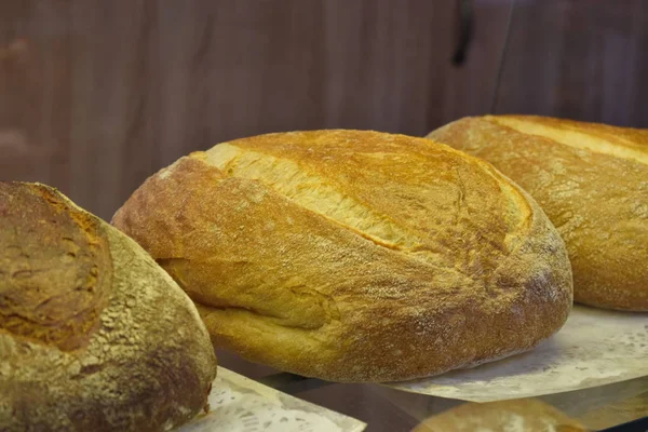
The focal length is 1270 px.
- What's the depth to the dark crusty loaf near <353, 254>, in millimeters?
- ~717 millimeters
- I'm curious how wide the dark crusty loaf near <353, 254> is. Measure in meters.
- ~0.145 meters
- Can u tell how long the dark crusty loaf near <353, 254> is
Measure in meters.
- ~0.270 meters
